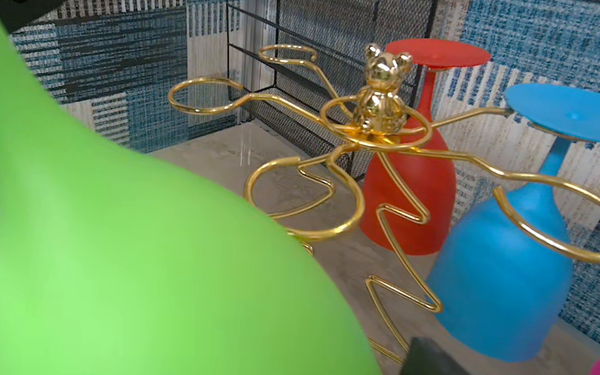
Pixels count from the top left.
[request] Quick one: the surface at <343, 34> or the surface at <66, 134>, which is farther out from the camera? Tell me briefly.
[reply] That would be the surface at <343, 34>.
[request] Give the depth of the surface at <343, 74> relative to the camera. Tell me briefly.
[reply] Roughly 0.709 m.
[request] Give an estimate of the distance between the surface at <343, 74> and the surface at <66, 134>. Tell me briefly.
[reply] It's about 0.687 m.
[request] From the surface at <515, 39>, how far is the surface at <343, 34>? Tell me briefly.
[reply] Somewhere around 0.264 m.
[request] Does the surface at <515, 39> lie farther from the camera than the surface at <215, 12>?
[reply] no
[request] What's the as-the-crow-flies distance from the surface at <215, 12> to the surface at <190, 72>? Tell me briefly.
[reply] Roughly 0.129 m.
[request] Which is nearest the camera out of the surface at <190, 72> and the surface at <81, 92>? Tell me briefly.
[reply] The surface at <81, 92>, it seems.
